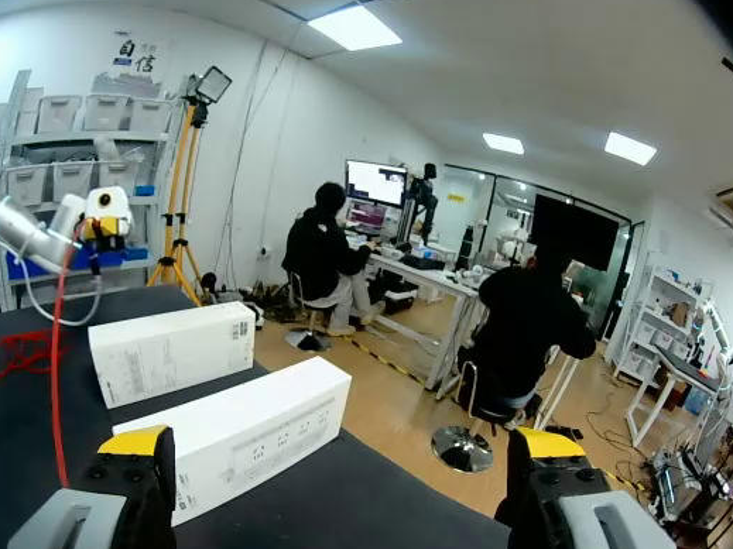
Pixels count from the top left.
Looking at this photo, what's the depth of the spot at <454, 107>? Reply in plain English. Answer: It's 3.39 m away.
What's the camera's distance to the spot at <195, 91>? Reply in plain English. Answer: I'd say 1.31 m.
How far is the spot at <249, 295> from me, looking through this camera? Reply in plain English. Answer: Roughly 2.67 m.
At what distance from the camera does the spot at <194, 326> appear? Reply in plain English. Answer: The depth is 0.38 m.
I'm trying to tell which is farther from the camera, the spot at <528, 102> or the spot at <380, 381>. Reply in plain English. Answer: The spot at <528, 102> is further away.
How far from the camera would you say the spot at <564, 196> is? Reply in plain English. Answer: Maybe 4.69 m.
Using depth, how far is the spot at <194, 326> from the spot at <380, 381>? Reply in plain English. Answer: It's about 1.69 m.
